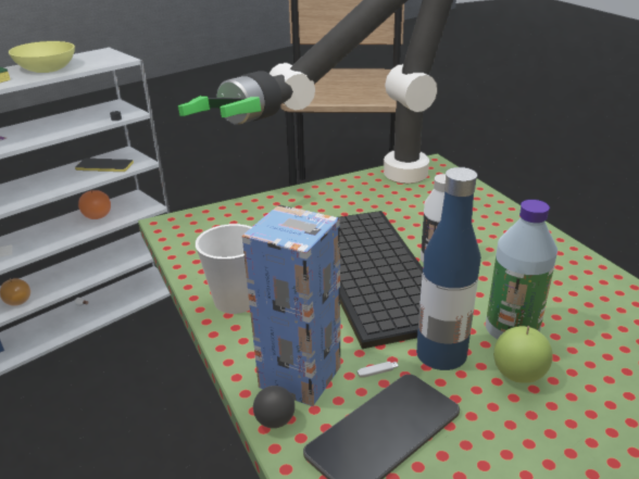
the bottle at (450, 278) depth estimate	633 millimeters.
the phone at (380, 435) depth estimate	609 millimeters.
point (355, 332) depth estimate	748 millimeters.
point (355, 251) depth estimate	889 millimeters.
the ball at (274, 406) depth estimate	609 millimeters.
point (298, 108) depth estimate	1078 millimeters.
